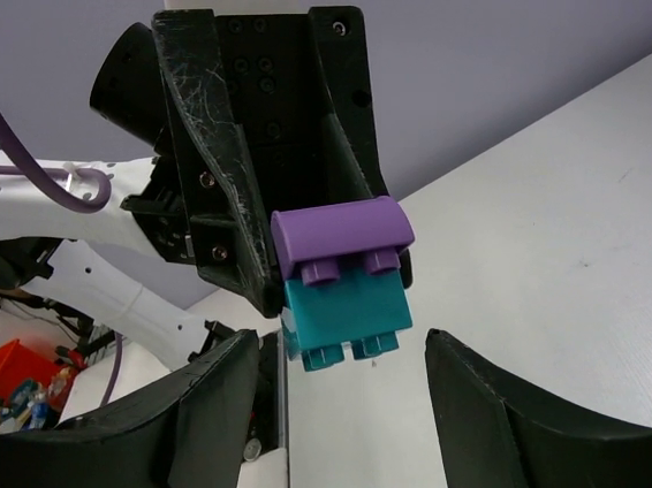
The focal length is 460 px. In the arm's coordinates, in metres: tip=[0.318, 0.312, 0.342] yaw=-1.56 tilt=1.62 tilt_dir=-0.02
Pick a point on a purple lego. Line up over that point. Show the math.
Purple lego: at (312, 236)
Spot straight below the gripper: (340, 337)
Offset right in the image ~ 0.020 m, ignoring height (the point only appears left of the landing spot because of the viewpoint)
Offset up in the image ~ -0.005 m, ignoring height (the point only appears above the landing spot because of the viewpoint)
Image right, in the arm's axes = (cos(yaw), sin(yaw)) = (cos(-1.56), sin(-1.56)) = (0.011, -1.000)
Image up, in the arm's axes = (-sin(yaw), cos(yaw)) = (1.000, 0.011)
Move = offset right * image right + offset up * image up = 0.020 * (0.011, -1.000) + (-0.005) * (1.000, 0.011) = (-0.005, -0.020) m
Goal = tip + move = (0.318, 0.312) + (-0.005, -0.020) = (0.313, 0.292) m
Length of the move = sqrt((-0.005)**2 + (-0.020)**2) = 0.021 m
Lined up to begin with (within 0.02 m)? 0.021 >= 0.02, so no
